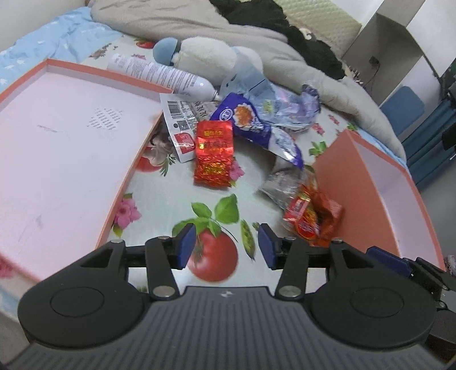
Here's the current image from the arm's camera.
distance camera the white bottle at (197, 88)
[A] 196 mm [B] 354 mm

B

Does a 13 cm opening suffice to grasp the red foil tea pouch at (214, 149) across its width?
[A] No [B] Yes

B

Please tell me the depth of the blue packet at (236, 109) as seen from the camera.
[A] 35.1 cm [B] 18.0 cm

A

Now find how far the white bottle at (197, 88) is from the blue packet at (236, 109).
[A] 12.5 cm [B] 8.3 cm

B

